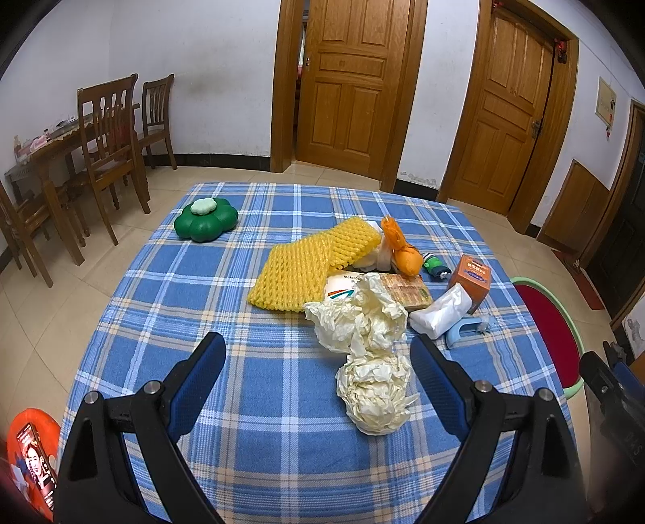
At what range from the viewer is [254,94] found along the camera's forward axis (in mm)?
1468

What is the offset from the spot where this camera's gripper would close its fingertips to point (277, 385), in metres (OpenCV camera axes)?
(-0.034, 0.064, 0.056)

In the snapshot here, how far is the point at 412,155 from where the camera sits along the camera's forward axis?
5.149 ft

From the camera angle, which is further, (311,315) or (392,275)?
(392,275)

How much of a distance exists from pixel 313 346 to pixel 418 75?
69.03 inches

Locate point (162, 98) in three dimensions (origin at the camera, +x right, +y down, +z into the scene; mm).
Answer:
(-1351, -1449, 1439)

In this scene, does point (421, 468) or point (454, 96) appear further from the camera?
point (454, 96)

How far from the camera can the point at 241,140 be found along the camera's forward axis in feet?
5.731

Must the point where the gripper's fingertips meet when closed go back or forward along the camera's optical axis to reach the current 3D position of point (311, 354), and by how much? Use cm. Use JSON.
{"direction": "forward", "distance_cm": 8.0}

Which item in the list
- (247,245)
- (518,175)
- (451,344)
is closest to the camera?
(451,344)

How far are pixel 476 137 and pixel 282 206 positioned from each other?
6.416 feet

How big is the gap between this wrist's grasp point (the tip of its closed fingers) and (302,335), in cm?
10.1

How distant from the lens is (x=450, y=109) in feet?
4.130

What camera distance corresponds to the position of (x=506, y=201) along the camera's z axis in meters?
1.783

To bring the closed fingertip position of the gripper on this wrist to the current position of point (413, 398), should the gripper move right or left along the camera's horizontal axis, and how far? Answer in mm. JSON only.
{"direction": "right", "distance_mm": 76}

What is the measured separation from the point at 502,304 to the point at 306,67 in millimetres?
2116

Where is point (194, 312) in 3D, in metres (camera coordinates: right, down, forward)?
(-0.129, 0.048, 0.230)

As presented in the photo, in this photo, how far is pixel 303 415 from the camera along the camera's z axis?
16.9cm

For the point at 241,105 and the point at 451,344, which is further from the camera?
the point at 241,105

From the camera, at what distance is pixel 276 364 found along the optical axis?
201 millimetres

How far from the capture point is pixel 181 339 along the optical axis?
205 millimetres

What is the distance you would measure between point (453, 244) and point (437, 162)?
1.533 metres

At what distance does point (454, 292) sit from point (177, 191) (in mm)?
1929

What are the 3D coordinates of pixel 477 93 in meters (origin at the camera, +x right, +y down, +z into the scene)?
(1.093, -1.198, 1.133)

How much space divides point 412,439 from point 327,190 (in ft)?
1.369

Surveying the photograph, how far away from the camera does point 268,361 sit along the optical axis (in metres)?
0.202

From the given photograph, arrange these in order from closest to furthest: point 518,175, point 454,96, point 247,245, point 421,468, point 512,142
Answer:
point 421,468 < point 247,245 < point 454,96 < point 512,142 < point 518,175
